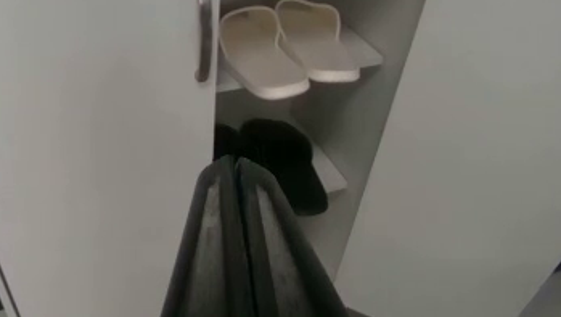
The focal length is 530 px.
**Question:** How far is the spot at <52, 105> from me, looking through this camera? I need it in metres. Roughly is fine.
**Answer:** 0.48 m

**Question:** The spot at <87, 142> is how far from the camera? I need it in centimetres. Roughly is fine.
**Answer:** 53 cm

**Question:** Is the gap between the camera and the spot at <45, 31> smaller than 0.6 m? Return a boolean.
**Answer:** true

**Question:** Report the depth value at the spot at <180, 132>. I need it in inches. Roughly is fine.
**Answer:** 23 in

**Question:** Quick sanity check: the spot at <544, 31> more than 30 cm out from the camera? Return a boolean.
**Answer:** true

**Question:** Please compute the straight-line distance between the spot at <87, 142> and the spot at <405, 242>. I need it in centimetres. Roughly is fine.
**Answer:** 53 cm

